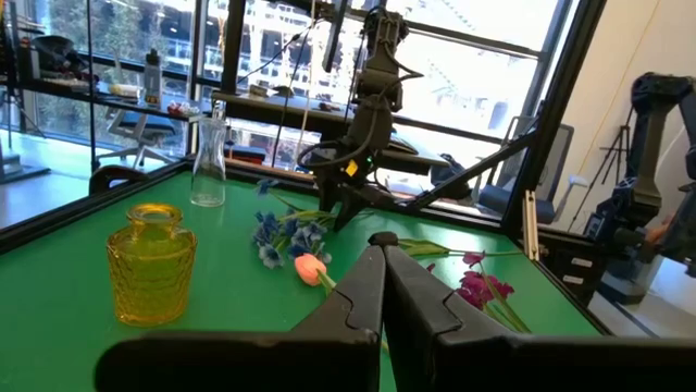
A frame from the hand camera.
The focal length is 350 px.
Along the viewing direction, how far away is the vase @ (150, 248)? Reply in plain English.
From where the picture was taken, the vase @ (150, 248) is about 30 centimetres away.
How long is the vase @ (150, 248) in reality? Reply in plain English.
The longest measurement of the vase @ (150, 248) is around 11 centimetres.
